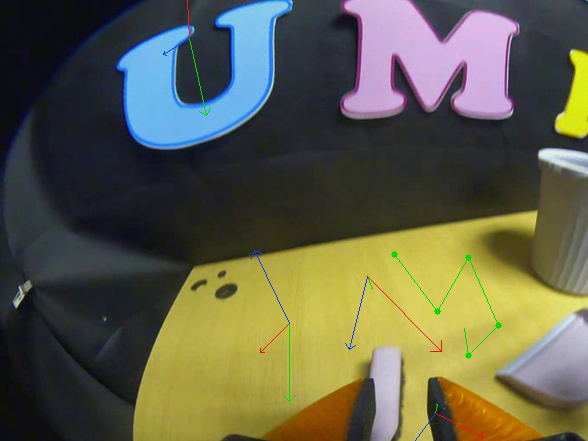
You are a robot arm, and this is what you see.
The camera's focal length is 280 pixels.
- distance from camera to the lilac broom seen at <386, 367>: 24.4 cm
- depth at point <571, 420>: 10.2 cm
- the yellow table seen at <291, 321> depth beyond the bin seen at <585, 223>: 21.6 cm
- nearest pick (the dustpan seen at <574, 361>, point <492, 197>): the dustpan seen at <574, 361>
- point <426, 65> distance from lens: 35.7 cm
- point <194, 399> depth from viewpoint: 32.5 cm
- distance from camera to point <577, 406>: 11.4 cm
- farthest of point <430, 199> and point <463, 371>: point <430, 199>
